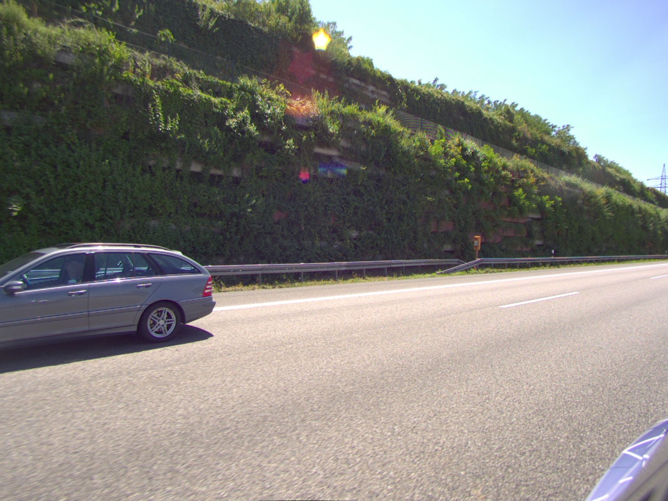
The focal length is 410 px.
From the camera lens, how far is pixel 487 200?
110 feet

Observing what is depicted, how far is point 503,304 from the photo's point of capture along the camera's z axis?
1097cm

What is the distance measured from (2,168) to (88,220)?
2663mm

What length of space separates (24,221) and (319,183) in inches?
509

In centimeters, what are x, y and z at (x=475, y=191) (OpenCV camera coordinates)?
(1047, -424, 3172)

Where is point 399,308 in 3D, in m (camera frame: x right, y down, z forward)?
(1.51, 1.30, 9.77)

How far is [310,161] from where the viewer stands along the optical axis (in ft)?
68.1

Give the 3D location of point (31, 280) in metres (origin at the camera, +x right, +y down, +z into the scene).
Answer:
(-4.02, 0.38, 5.25)

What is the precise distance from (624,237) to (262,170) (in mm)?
58947

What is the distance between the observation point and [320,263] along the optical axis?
16.2m

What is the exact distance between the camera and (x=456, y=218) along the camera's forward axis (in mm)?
29823

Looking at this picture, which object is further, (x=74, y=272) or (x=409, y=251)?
(x=409, y=251)

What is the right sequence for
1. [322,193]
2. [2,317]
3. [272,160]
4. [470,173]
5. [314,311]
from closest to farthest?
1. [2,317]
2. [314,311]
3. [272,160]
4. [322,193]
5. [470,173]

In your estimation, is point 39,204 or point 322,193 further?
point 322,193

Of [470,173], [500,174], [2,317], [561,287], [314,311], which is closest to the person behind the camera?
[2,317]

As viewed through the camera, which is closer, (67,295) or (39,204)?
(67,295)

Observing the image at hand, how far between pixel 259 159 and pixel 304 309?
36.1 ft

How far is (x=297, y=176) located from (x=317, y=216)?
2162 millimetres

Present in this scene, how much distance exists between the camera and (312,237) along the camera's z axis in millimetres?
20184

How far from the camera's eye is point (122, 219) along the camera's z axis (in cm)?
1395

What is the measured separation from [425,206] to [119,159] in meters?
18.7

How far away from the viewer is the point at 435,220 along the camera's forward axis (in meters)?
27.2

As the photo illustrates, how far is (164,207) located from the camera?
1541 cm
